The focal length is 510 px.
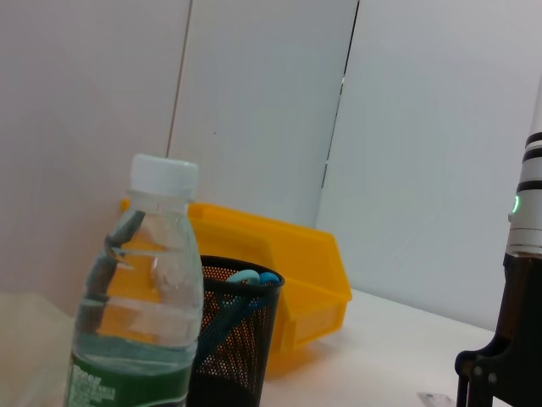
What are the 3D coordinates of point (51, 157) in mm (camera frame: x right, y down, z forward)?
(-189, -43, 460)

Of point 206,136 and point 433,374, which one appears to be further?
point 206,136

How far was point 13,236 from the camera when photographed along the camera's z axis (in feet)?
1.464

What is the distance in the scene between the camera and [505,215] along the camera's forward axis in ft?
2.539

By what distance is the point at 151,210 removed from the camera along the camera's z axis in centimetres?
23.9

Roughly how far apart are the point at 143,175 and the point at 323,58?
65.1 cm

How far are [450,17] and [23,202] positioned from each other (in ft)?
2.240

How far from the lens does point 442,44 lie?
2.689 feet

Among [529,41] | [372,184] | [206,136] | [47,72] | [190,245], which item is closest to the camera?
[190,245]

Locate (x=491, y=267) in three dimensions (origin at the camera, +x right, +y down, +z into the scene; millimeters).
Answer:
(340, 94, 783)

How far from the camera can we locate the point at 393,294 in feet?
2.810

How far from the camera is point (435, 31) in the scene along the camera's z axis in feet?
2.704

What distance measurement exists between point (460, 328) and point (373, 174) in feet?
0.918

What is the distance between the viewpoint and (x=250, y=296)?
338 mm

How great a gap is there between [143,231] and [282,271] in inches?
14.07

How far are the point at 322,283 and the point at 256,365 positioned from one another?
0.214m

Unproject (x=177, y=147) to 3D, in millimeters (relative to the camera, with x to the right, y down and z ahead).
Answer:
(-101, -66, 593)

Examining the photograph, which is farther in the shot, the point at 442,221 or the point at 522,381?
the point at 442,221

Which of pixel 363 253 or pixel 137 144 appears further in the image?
pixel 363 253

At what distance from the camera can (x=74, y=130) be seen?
0.474m

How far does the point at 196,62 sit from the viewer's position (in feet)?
1.934

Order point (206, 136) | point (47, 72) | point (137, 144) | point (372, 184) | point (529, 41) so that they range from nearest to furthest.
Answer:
point (47, 72)
point (137, 144)
point (206, 136)
point (529, 41)
point (372, 184)

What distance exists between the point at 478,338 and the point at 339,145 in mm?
384
